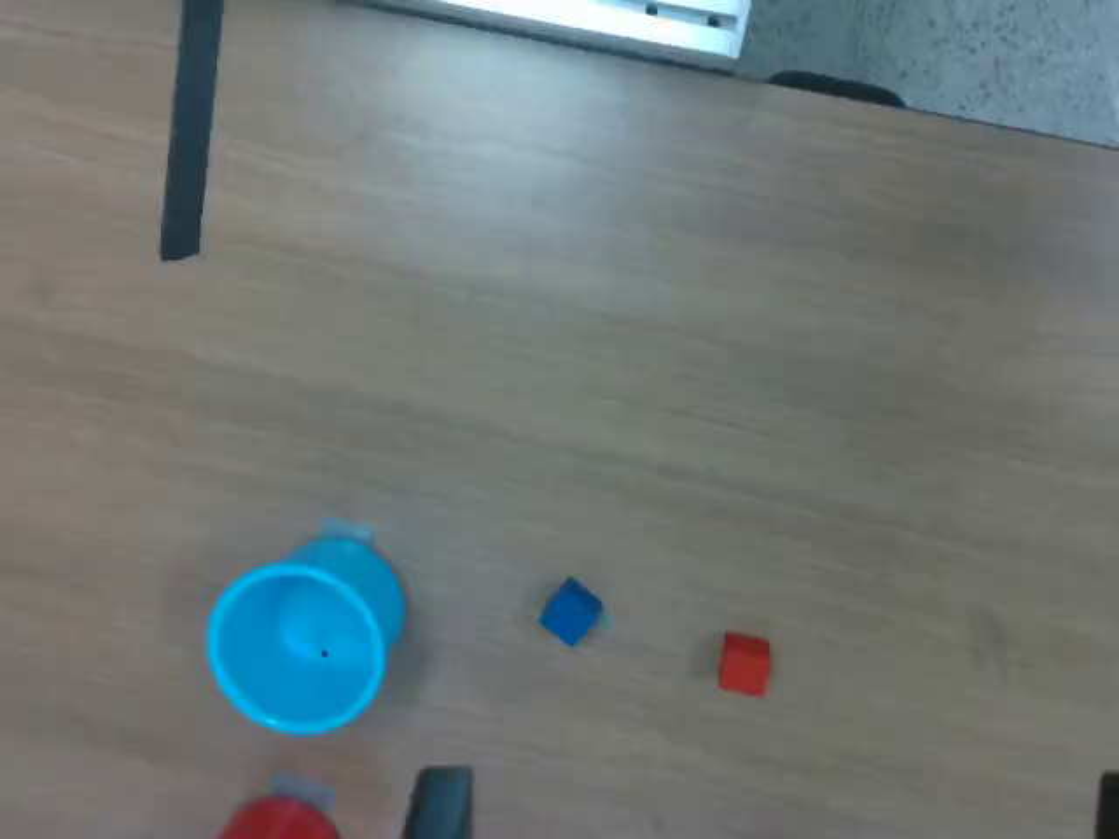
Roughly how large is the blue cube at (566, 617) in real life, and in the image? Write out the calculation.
Actual span ≈ 3.1 cm
Opposite edges: (554, 633), (588, 590)
Span in the image = √((588 − 554)² + (633 − 590)²) = 55 px
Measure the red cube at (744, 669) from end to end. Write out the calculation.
Actual span ≈ 3.2 cm
Opposite edges: (741, 691), (750, 636)
Span in the image = √((750 − 741)² + (691 − 636)²) = 56 px
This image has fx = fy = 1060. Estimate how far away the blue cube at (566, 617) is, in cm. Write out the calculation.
Depth = focal length × actual span ÷ span in the image = 1060 × 3.1 ÷ 55 = 59.7 cm
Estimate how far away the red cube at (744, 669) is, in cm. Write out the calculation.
Depth = focal length × actual span ÷ span in the image = 1060 × 3.2 ÷ 56 = 60.6 cm
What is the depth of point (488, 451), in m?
0.62
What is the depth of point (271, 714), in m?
0.60
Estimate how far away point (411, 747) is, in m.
0.67
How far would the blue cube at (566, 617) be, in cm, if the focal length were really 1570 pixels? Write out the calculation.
Depth = focal length × actual span ÷ span in the image = 1570 × 3.1 ÷ 55 = 88.5 cm
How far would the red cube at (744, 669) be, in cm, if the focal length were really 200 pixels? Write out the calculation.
Depth = focal length × actual span ÷ span in the image = 200 × 3.2 ÷ 56 = 11.4 cm
